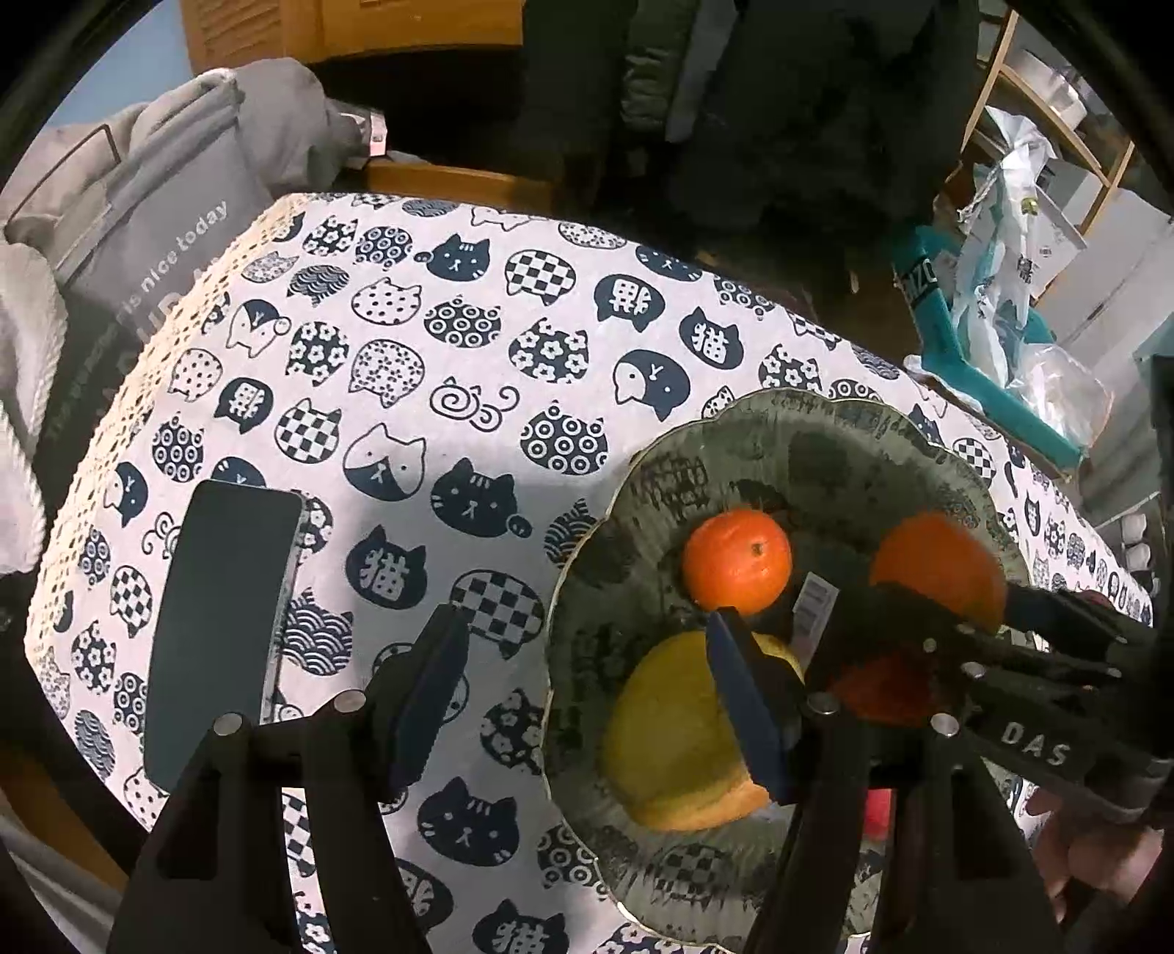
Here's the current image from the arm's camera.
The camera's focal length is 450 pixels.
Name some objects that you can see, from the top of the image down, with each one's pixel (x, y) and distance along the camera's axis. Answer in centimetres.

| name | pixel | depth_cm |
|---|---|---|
| teal plastic box | [942, 354] | 32.5 |
| cat print tablecloth | [453, 395] | 21.4 |
| green scalloped bowl | [837, 476] | 21.6 |

